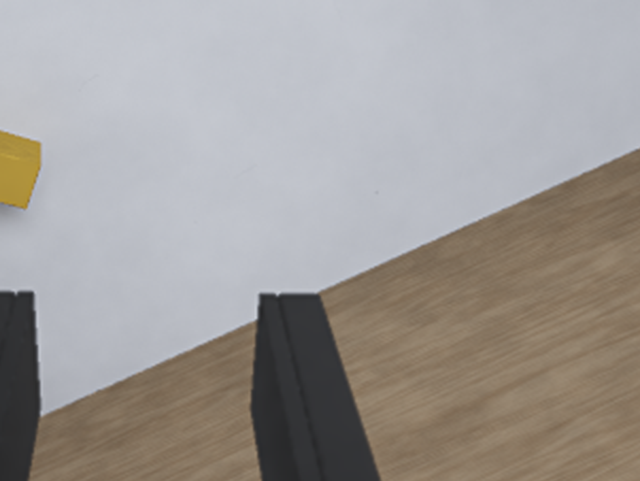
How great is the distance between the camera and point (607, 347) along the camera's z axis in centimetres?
90.7

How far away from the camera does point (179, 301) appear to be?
1.540 ft

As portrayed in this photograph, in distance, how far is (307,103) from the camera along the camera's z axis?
44.5cm

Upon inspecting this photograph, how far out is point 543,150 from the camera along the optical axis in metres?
0.507

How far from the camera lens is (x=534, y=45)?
1.563 feet
